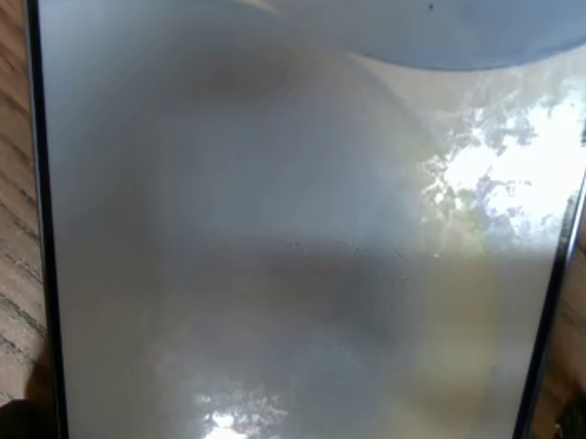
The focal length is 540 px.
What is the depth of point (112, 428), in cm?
9.5
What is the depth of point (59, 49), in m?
0.077
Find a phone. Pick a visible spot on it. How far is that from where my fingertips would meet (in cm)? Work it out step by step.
Where the fingertips would meet: at (304, 431), depth ≈ 9.5 cm
Phone: at (318, 99), depth ≈ 7.7 cm
Forward = object depth - fingertip depth = 7.7 - 9.5 = -1.8 cm
Right of the fingertips ≈ 0.2 cm
Down from the fingertips ≈ -5.4 cm
Distance = sqrt(forward^2 + right^2 + down^2) = sqrt((-1.8)^2 + 0.2^2 + (-5.4)^2) = 5.7 cm
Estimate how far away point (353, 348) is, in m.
0.089
